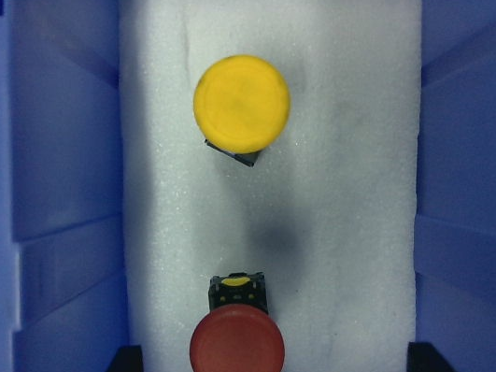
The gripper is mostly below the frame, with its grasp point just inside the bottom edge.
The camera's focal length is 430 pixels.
> Tell me whether the yellow button seen at (242, 101) is above or below the gripper axis in the wrist view, and how far. Tell me briefly.
0.09 metres up in the tool frame.
> Sideways move to line up with the yellow button seen at (242, 101), please. Tell me briefly.
Should be 0.01 metres left.
> Align with the red button seen at (237, 351): left or right? Tell me briefly.
For the red button seen at (237, 351), it's left.
> How far ahead along the tool axis is the yellow button seen at (242, 101) from the TCP? Tell me briefly.
Approx. 0.02 metres.
